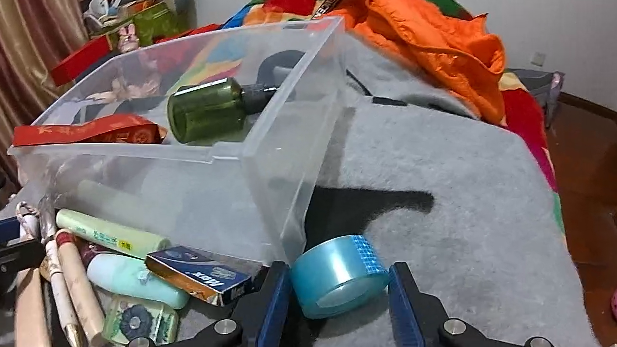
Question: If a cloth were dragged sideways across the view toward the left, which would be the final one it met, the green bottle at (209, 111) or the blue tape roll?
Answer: The green bottle

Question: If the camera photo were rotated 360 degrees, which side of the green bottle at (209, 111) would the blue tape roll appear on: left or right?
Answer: Right

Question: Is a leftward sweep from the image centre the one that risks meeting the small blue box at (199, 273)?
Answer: Yes

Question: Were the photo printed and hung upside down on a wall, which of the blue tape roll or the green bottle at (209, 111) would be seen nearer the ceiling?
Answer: The blue tape roll

